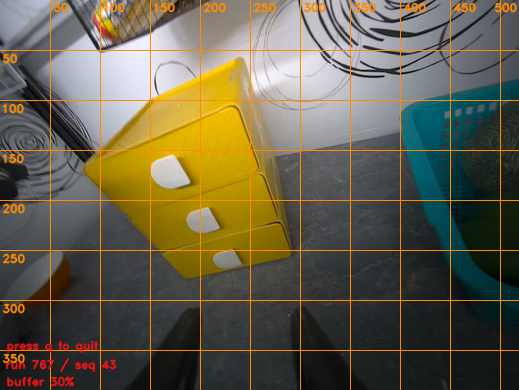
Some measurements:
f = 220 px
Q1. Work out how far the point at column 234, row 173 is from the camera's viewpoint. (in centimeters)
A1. 22.7

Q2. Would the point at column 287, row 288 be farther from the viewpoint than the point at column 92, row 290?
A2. no

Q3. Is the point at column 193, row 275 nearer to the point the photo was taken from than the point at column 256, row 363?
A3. no

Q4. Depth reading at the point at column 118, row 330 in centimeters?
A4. 33.4

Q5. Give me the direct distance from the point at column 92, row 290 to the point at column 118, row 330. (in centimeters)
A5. 14.5

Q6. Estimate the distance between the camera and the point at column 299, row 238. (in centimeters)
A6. 34.9

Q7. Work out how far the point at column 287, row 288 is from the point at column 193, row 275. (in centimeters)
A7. 15.5

